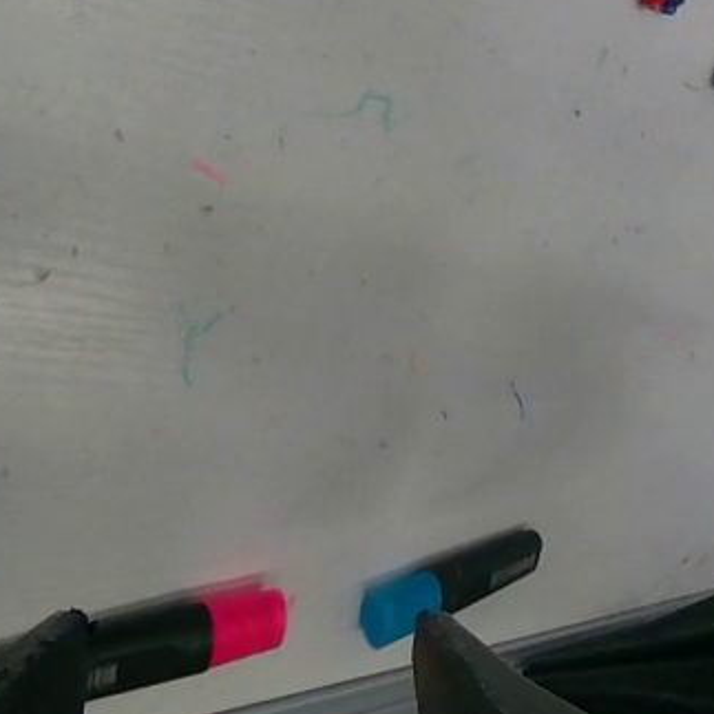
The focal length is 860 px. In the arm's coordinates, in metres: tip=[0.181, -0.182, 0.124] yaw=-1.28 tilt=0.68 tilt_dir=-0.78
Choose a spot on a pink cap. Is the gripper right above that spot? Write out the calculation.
Pink cap: at (250, 617)
Where the gripper would land: (9, 378)
Offset right in the image ≈ 0.066 m
Offset up in the image ≈ -0.106 m
Image right, in the arm's axes = (cos(yaw), sin(yaw)) = (cos(-1.28), sin(-1.28)) = (0.287, -0.958)
Image up, in the arm's axes = (-sin(yaw), cos(yaw)) = (0.958, 0.287)
Move = offset right * image right + offset up * image up = 0.066 * (0.287, -0.958) + (-0.106) * (0.958, 0.287) = (-0.083, -0.094) m
Target = tip + move = (0.181, -0.182) + (-0.083, -0.094) = (0.098, -0.276) m
Length of the move = sqrt((-0.083)^2 + (-0.094)^2) = 0.125 m
Lined up (within 0.02 m)? 0.125 >= 0.02, so no
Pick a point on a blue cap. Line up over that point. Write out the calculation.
Blue cap: at (392, 602)
Where the gripper would land: (9, 378)
Offset right in the image ≈ 0.136 m
Offset up in the image ≈ -0.134 m
Image right, in the arm's axes = (cos(yaw), sin(yaw)) = (cos(-1.28), sin(-1.28)) = (0.287, -0.958)
Image up, in the arm's axes = (-sin(yaw), cos(yaw)) = (0.958, 0.287)
Move = offset right * image right + offset up * image up = 0.136 * (0.287, -0.958) + (-0.134) * (0.958, 0.287) = (-0.089, -0.169) m
Target = tip + move = (0.181, -0.182) + (-0.089, -0.169) = (0.092, -0.351) m
Length of the move = sqrt((-0.089)^2 + (-0.169)^2) = 0.191 m
Lined up before moving (within 0.02 m)? 0.191 >= 0.02, so no
